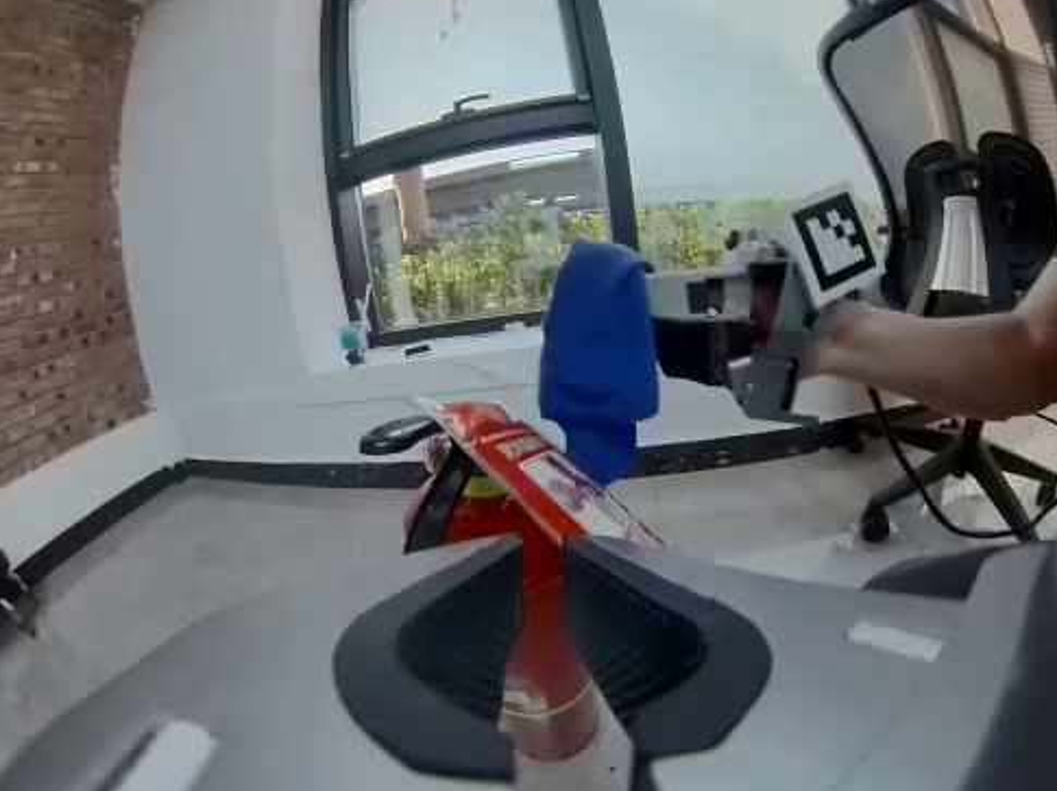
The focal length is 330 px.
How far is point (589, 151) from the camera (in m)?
0.94
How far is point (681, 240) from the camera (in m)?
0.97
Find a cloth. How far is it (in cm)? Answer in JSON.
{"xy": [600, 360], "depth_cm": 20.2}
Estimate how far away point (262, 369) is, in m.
0.87
